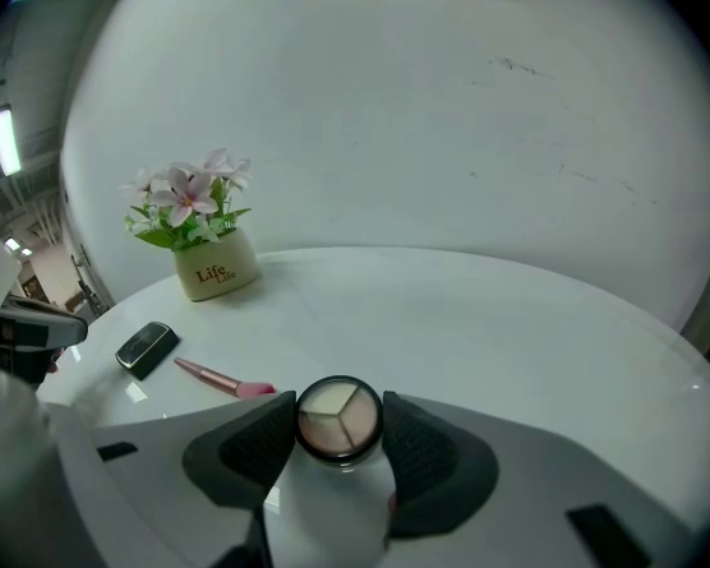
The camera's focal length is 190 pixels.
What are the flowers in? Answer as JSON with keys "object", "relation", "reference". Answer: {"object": "flowers", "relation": "in", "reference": "white pot"}
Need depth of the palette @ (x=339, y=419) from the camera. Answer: Approx. 3.5 in
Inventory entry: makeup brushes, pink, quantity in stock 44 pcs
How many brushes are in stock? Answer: 44 pcs
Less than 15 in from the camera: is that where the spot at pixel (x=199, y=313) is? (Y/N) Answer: Y
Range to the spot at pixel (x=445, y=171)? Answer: Approx. 10.2 in
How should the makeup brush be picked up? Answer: Grip it gently by the handle so the soft bristles aren't crushed.
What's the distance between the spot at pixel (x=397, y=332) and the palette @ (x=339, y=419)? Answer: Approx. 3.5 in
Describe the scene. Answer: A gripper holds a round, three-section makeup palette above a glossy white table. On the table are a pink makeup brush, a small black case and a white pot of pale pink flowers. A plain, slightly scuffed white wall stands behind them.
